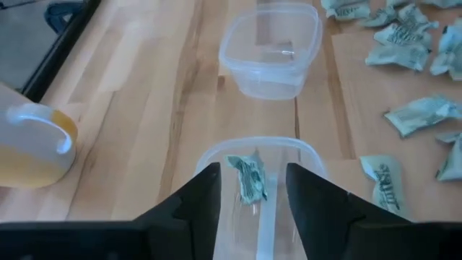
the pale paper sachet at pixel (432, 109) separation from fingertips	17.2 centimeters.
